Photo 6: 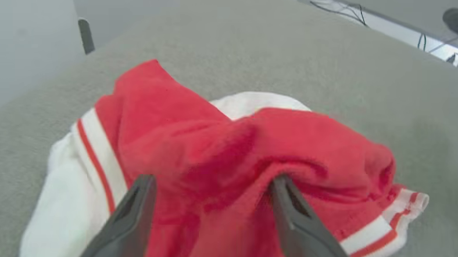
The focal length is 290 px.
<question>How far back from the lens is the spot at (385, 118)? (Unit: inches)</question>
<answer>approximately 11.8 inches</answer>
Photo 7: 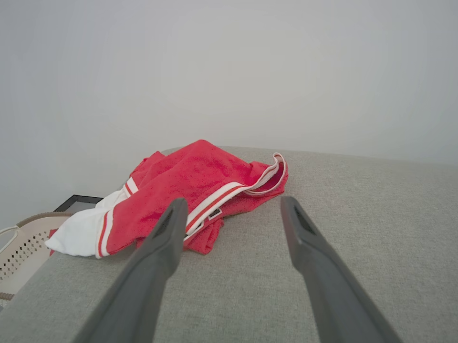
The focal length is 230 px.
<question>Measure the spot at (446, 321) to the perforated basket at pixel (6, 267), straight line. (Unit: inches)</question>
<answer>approximately 34.7 inches</answer>
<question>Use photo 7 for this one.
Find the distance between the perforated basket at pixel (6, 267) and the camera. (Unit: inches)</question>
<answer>approximately 24.1 inches</answer>
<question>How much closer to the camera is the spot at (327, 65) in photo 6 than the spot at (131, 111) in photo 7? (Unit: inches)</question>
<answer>12.9 inches</answer>
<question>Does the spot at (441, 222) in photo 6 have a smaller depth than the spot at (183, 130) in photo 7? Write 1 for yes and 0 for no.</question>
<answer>1</answer>
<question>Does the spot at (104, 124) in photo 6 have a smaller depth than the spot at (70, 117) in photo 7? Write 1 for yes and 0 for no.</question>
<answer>1</answer>
